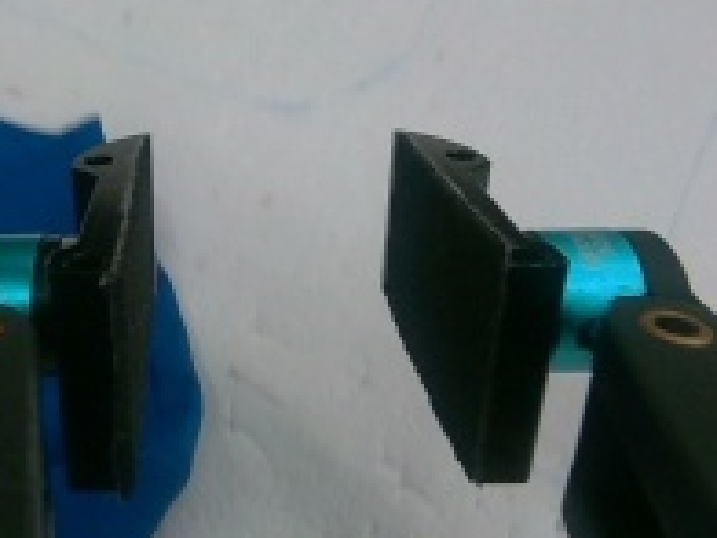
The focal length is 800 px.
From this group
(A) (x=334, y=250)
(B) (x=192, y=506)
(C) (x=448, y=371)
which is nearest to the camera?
(C) (x=448, y=371)

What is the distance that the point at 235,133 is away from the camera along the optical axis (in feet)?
0.637

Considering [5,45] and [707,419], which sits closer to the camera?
[707,419]

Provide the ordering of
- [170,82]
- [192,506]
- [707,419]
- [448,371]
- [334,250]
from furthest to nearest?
[170,82], [334,250], [192,506], [448,371], [707,419]

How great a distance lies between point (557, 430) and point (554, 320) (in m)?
0.078

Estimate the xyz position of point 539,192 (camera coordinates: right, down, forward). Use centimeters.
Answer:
(3.9, -1.8, 18.9)

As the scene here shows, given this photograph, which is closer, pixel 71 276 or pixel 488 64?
pixel 71 276

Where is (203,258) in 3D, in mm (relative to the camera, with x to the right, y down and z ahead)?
(-35, -2, 177)

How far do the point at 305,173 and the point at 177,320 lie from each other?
0.159 feet

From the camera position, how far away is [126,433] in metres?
0.083

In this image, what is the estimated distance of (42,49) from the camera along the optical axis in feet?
0.678

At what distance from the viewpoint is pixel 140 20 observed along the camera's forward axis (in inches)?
8.40

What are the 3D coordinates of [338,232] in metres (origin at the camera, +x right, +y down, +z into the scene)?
(-0.005, -0.008, 0.182)

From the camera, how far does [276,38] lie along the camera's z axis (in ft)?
0.691

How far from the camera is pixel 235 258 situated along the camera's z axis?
17.7 cm

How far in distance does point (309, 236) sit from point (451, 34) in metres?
0.072

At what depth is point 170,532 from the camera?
148mm

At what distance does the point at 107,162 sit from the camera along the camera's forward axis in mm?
101

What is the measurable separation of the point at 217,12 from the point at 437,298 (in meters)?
0.144

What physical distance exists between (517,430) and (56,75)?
16.3 centimetres

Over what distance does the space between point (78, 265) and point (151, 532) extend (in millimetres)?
84

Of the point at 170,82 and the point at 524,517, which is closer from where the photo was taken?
the point at 524,517

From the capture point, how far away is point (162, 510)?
146 mm
